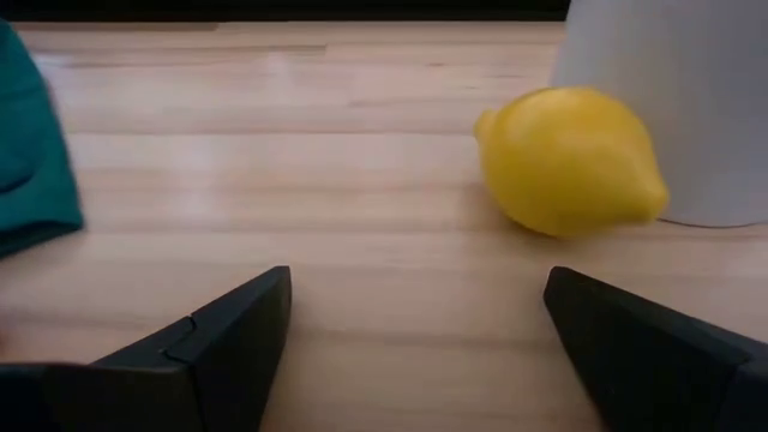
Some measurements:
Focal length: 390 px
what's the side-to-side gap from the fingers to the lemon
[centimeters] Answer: 3.7 right
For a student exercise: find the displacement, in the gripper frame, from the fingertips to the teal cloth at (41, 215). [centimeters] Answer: 11.5 left, 1.5 up, 1.6 forward
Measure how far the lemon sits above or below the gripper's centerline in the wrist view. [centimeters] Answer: 3.1 up
